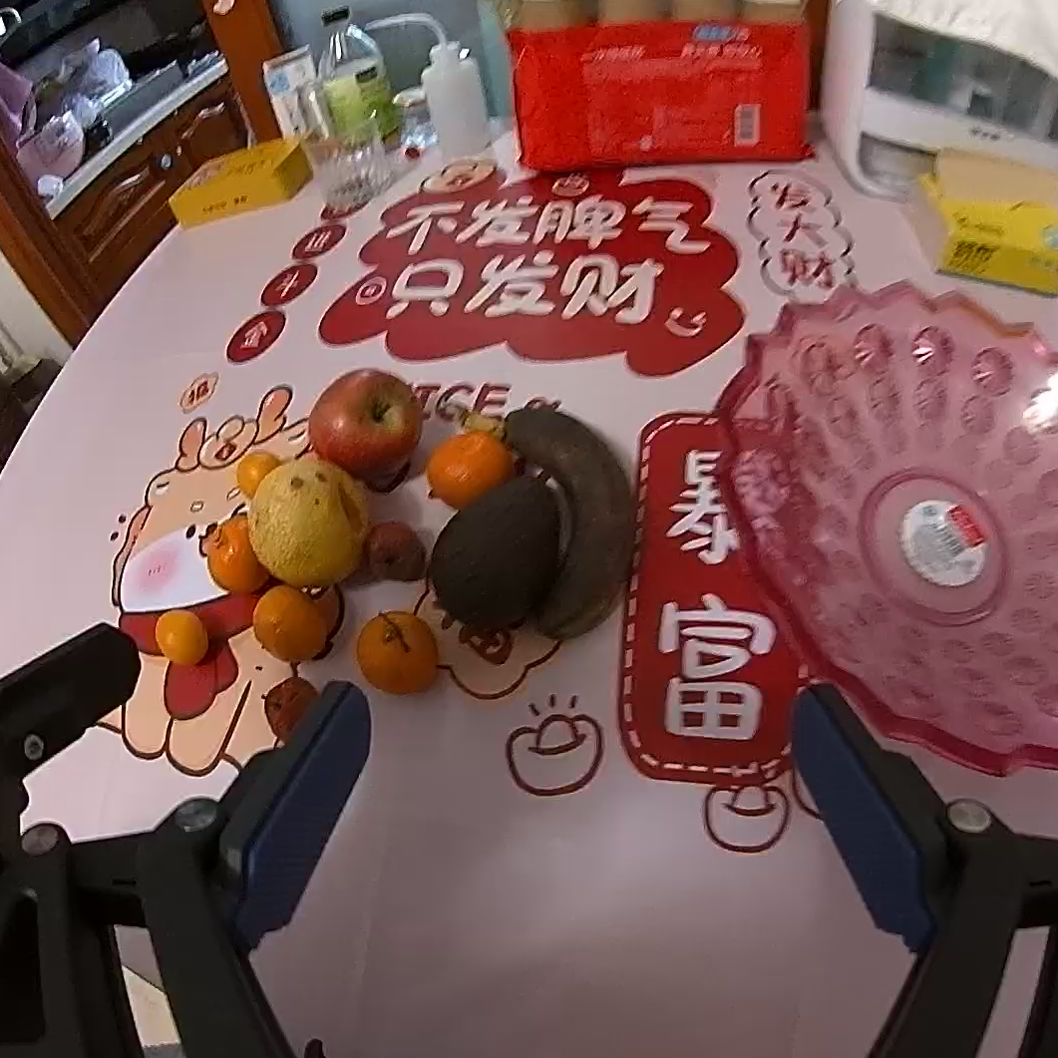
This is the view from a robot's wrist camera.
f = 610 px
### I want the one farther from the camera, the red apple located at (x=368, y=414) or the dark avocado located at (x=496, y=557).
red apple

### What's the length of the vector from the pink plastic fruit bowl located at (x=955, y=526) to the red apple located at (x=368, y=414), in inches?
12.9

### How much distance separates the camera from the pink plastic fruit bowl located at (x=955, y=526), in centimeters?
29.3

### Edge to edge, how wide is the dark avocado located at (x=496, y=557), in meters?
0.054

